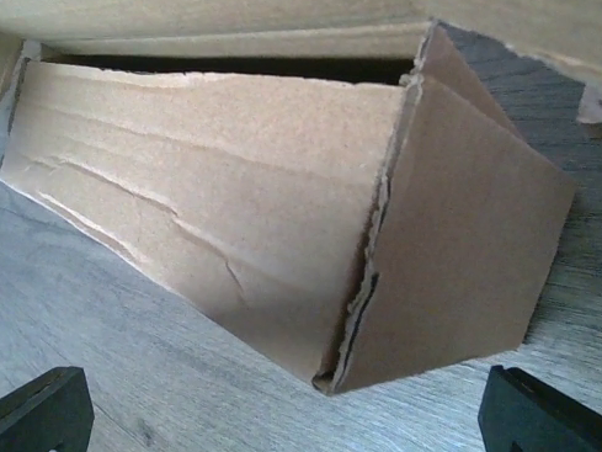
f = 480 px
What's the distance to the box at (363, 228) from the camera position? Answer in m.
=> 0.066
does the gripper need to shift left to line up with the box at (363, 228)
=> no
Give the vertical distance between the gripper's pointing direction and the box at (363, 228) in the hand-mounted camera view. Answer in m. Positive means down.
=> -0.043
